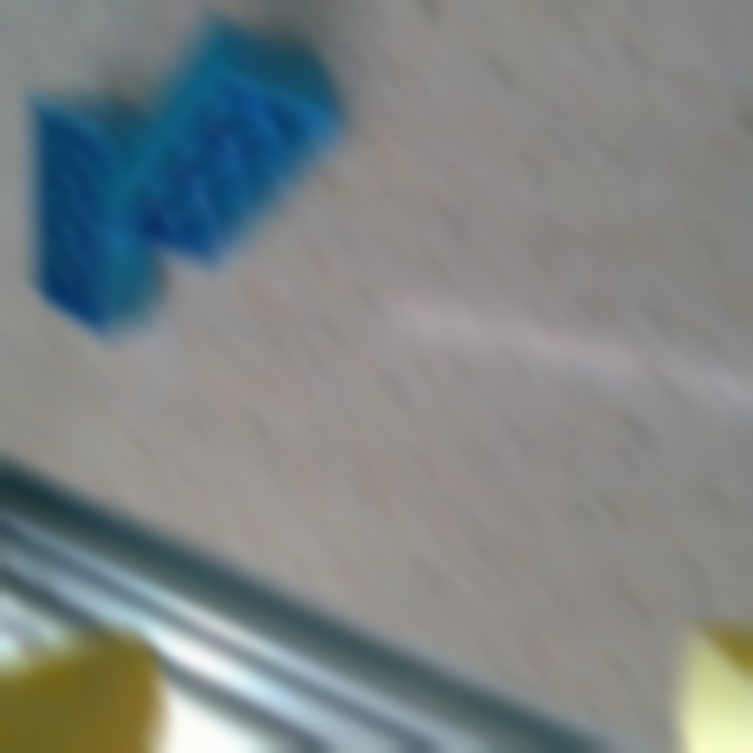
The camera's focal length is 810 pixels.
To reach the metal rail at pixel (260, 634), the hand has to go left.
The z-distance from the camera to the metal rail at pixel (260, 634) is 12.0 in.
